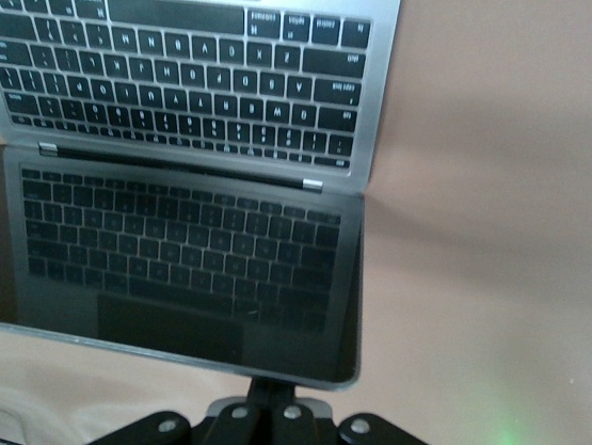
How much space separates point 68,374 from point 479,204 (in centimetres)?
50.6

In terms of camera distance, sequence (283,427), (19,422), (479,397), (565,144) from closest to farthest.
(283,427), (565,144), (479,397), (19,422)

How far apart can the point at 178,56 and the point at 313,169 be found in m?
0.12

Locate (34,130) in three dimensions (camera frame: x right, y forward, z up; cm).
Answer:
(-21.1, 33.8, 7.4)

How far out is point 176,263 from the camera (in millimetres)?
220

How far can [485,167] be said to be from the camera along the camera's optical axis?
0.974 feet

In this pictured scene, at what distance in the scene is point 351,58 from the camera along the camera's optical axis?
269 mm

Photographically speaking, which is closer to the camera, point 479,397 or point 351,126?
point 351,126

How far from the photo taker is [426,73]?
0.894 feet

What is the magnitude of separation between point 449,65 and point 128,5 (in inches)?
8.46

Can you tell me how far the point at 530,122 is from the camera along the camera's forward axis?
0.907ft

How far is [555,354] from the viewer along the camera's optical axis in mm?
372

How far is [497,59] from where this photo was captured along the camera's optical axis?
0.26 metres

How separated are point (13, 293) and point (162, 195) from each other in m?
0.12

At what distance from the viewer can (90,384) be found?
513mm

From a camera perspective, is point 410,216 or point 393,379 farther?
point 393,379

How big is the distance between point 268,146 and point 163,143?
0.08 metres

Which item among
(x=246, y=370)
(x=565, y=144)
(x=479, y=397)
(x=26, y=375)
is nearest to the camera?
(x=246, y=370)

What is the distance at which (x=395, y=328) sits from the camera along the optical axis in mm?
387

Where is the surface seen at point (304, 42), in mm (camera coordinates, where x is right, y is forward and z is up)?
(6, 269, 117)

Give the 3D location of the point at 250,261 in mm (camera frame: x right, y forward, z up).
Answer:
(-25, 226, -22)

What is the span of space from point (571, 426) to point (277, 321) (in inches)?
16.25

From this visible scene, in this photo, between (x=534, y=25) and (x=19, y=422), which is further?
(x=19, y=422)
